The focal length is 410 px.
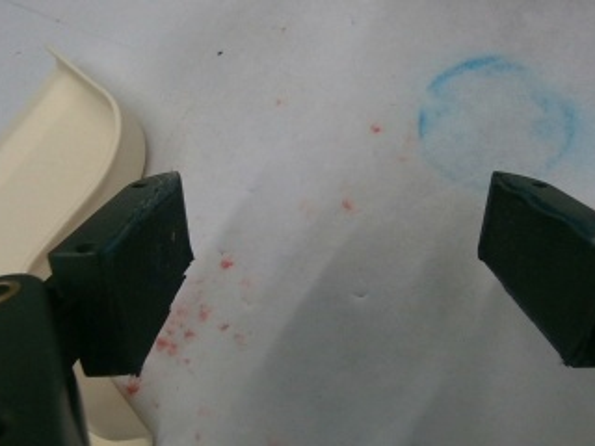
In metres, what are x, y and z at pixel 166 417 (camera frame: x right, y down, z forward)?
(-0.041, 0.061, 0.128)

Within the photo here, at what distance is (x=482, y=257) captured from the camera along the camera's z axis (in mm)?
109

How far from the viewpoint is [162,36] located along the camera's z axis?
0.198 meters

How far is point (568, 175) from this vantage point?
0.368 ft

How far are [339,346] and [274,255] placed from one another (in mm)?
37

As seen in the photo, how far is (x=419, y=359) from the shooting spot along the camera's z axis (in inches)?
4.29

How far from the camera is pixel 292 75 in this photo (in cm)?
16.0

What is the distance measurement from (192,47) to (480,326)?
0.547 ft

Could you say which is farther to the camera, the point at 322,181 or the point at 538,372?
the point at 322,181

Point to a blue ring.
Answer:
(495, 116)

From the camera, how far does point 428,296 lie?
0.114m

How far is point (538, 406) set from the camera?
0.096m

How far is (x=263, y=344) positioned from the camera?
0.126 m

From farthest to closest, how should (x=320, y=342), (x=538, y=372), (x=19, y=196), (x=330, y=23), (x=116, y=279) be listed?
(x=19, y=196) > (x=330, y=23) > (x=320, y=342) > (x=538, y=372) > (x=116, y=279)

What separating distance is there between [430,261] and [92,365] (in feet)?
0.291

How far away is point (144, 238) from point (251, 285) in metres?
0.056

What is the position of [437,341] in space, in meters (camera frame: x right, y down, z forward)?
(0.039, 0.032, 0.109)
